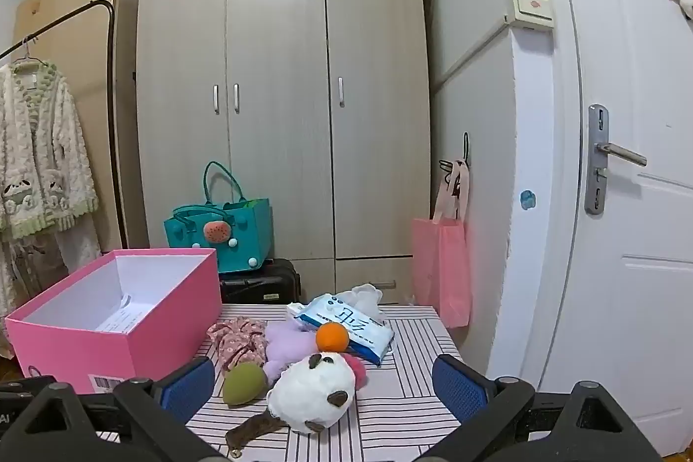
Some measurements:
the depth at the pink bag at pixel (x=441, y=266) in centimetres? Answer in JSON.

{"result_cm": 85.6}

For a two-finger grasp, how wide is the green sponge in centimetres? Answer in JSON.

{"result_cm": 5.1}

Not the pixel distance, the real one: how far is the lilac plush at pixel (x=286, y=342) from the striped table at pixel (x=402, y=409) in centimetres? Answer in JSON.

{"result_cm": 16.1}

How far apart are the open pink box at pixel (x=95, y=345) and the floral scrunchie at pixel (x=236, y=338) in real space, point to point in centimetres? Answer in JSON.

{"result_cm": 17.0}

